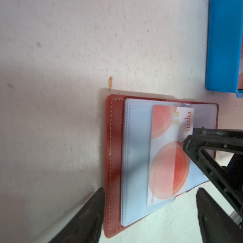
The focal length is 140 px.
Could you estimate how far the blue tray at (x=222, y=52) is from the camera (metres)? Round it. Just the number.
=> 0.13
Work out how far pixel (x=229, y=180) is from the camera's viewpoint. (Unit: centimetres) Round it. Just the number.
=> 10
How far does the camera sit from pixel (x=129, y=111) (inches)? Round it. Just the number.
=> 4
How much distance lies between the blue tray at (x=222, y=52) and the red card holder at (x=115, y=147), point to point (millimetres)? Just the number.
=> 146
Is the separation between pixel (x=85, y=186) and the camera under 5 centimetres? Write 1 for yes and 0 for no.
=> 0
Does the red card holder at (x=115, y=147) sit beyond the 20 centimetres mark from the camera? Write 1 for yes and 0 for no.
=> 0
